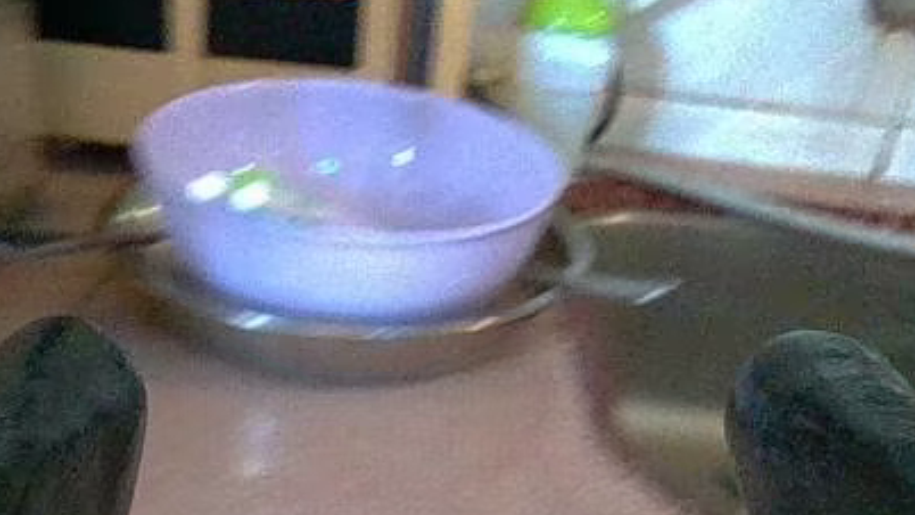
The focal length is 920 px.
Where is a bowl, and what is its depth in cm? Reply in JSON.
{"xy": [347, 194], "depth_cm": 34.7}
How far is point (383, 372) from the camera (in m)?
0.293
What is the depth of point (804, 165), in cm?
58.1
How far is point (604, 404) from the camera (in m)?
0.309
